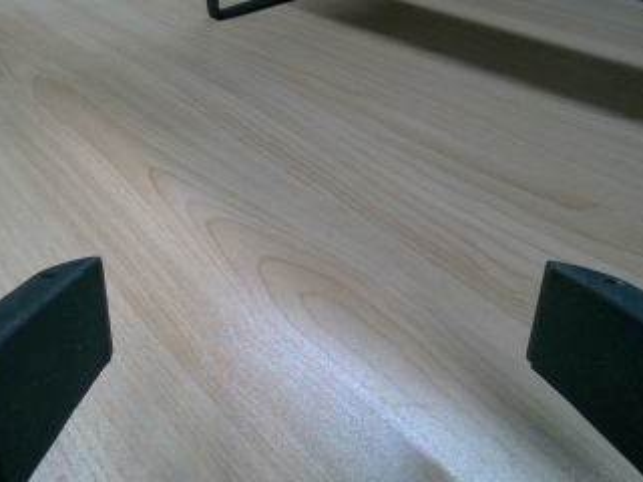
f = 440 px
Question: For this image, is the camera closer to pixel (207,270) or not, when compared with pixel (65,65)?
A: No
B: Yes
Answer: B

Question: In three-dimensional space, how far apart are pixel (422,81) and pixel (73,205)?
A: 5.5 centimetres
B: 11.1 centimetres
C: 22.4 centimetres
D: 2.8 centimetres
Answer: C

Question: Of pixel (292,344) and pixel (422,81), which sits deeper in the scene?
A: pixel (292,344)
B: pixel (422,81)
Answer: B

